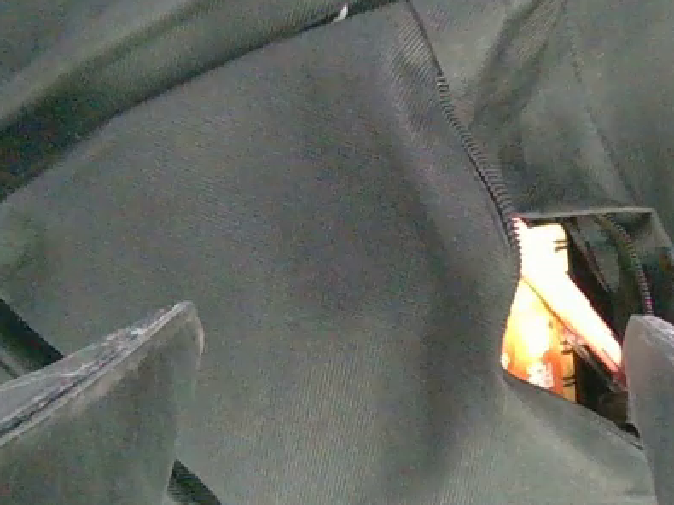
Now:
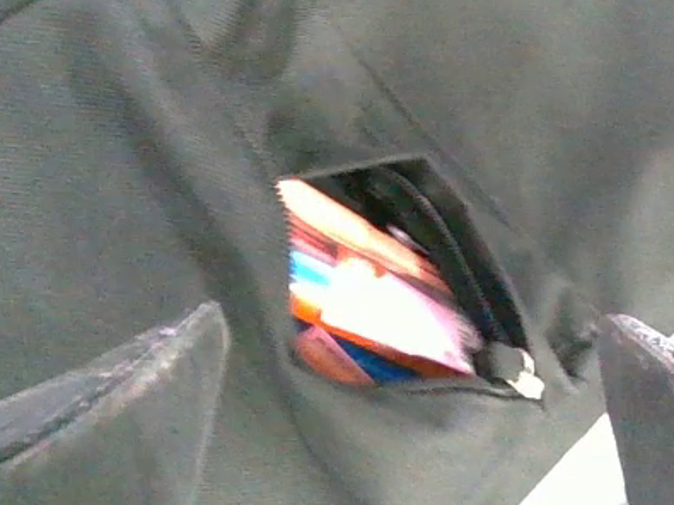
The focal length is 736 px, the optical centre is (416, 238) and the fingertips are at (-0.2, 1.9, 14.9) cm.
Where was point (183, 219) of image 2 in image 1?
[417, 242]
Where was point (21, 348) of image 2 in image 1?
[257, 327]
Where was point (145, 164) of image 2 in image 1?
[386, 186]
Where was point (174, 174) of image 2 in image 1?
[412, 199]
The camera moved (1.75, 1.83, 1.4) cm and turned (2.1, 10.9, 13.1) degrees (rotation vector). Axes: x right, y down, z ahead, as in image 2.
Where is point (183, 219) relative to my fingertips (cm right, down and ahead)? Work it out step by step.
Match in image 1: (417, 242)
Lens distortion: small
With the camera's turn undone = (417, 242) rotated by (-2.1, -10.9, -13.1) degrees = (281, 285)
Shift in x = 281 - 183 = 98 px
Pixels from centre = 281 - 416 = -135 px
Depth = (focal length × move right - pixels from centre × move ahead) / shift = (736 × 1.75 - (-135) × 1.4) / 98 = (1288 - (-189)) / 98 = 1477 / 98 = 15.1 cm
Right of the camera = (x - centre x) × depth / focal length = (183 - 416) × 15.1 / 736 = -4.8 cm
Down from the camera = (y - centre y) × depth / focal length = (219 - 238) × 15.1 / 736 = -0.4 cm
From the fingertips = (right, down, depth) - fingertips = (-4.8, -0.4, 15.1) - (-0.2, 1.9, 14.9) = (-4.6, -2.3, 0.2) cm
Would closing now pinch that exact spot? no
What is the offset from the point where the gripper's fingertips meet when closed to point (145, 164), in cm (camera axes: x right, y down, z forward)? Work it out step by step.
Match in image 1: (386, 186)
Lens distortion: small
With the camera's turn undone = (386, 186) rotated by (-2.1, -10.9, -13.1) degrees = (236, 236)
Shift in x = 236 - 145 = 91 px
Pixels from centre = 236 - 416 = -180 px
Depth = (focal length × move right - pixels from centre × move ahead) / shift = (736 × 1.75 - (-180) × 1.4) / 91 = (1288 - (-252)) / 91 = 1540 / 91 = 16.9 cm
Right of the camera = (x - centre x) × depth / focal length = (145 - 416) × 16.9 / 736 = -6.2 cm
Down from the camera = (y - centre y) × depth / focal length = (164 - 238) × 16.9 / 736 = -1.7 cm
From the fingertips = (right, down, depth) - fingertips = (-6.2, -1.7, 16.9) - (-0.2, 1.9, 14.9) = (-6.0, -3.6, 2.0) cm
Would closing now pinch that exact spot? no
